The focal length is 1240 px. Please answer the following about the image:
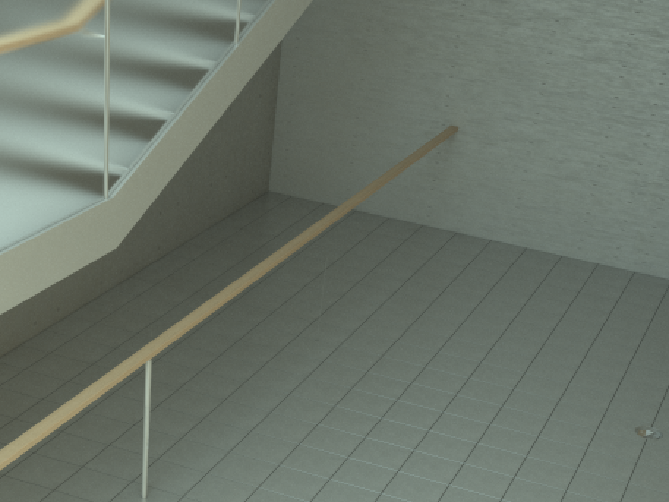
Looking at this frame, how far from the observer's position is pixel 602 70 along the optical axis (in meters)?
11.4

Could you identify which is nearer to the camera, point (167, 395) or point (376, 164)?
point (167, 395)

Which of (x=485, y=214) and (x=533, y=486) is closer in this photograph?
(x=533, y=486)

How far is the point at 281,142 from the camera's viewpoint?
12527mm

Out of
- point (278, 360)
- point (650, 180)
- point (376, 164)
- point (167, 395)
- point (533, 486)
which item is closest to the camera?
point (533, 486)

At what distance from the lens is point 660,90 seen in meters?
11.3

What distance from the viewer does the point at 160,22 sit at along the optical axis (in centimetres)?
651

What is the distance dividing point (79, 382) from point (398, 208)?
4732 mm

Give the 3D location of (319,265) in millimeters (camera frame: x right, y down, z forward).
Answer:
(-120, 121, 10905)

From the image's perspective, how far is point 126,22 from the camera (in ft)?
20.3

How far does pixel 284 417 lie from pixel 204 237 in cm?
339

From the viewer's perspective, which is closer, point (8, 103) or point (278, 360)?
point (8, 103)

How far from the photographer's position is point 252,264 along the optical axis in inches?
423

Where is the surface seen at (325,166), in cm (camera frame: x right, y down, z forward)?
(-9, -71, 1243)

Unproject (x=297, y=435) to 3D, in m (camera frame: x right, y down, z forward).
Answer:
(-0.22, 1.08, 7.90)

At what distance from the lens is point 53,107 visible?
5686 mm

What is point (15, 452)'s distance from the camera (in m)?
5.46

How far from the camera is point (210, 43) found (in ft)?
23.2

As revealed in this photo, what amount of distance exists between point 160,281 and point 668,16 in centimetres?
446

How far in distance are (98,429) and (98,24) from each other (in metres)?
2.59

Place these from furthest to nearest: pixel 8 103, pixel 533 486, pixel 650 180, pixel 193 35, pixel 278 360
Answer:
1. pixel 650 180
2. pixel 278 360
3. pixel 533 486
4. pixel 193 35
5. pixel 8 103

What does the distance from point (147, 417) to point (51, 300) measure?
8.25 ft

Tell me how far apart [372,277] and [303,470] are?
350cm
